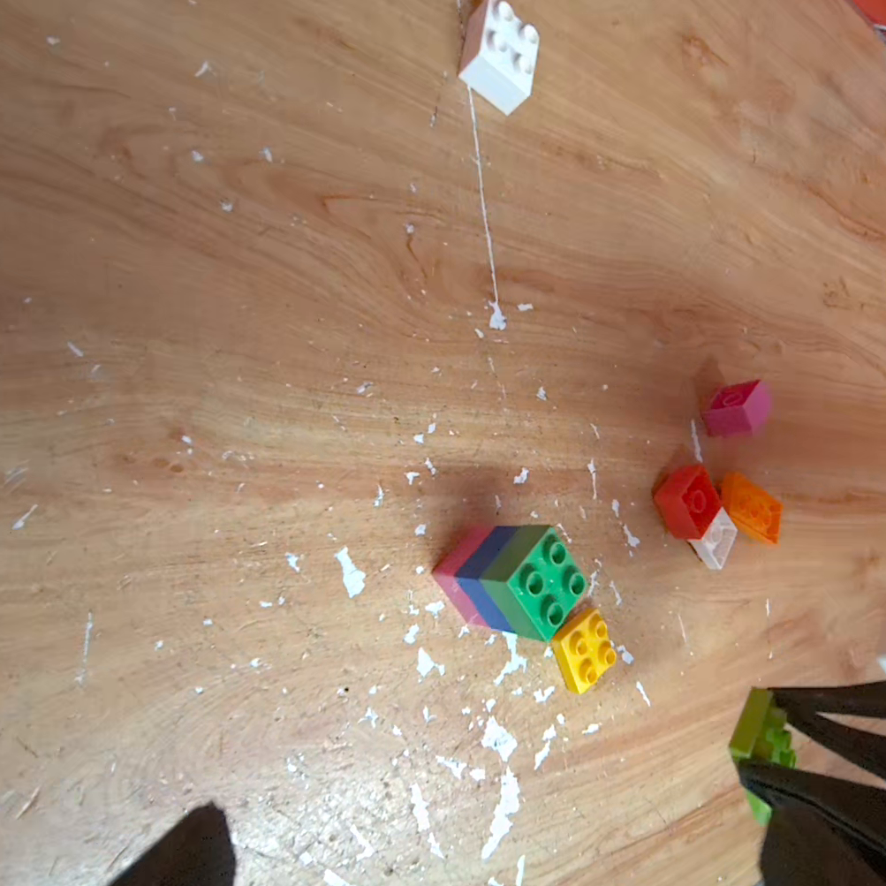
Which horizontal direction in the frame leads the green brick at <533, 579> to the pink brick at <740, 407>?
Answer:
right
Horizontal direction for moving the small yellow lego brick at <586, 654> to the pink brick at <740, 407>? (left/right)
Answer:
right
Benchmarked against the pink brick at <740, 407>, is the green brick at <533, 579> farther or closer from the viewer's standpoint?
Answer:
closer
Estimate the width of the green brick at <533, 579>: is it below 9cm?
Answer:
yes
Considering only the vertical axis of the image, is the green brick at <533, 579> down or up from the pink brick at <740, 407>?
Answer:
down
